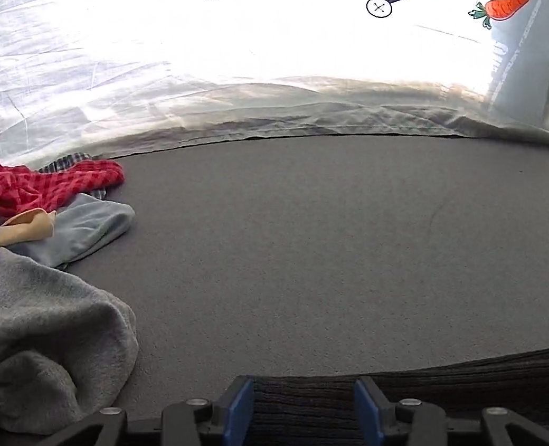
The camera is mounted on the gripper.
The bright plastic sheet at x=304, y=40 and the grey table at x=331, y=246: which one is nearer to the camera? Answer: the grey table
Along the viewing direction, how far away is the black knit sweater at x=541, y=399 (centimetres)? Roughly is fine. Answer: 14 cm
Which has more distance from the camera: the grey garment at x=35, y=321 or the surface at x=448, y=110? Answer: the surface at x=448, y=110
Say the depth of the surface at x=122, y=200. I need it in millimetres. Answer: 408 mm
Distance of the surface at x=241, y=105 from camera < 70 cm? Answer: yep
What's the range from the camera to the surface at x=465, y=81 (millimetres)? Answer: 427 mm
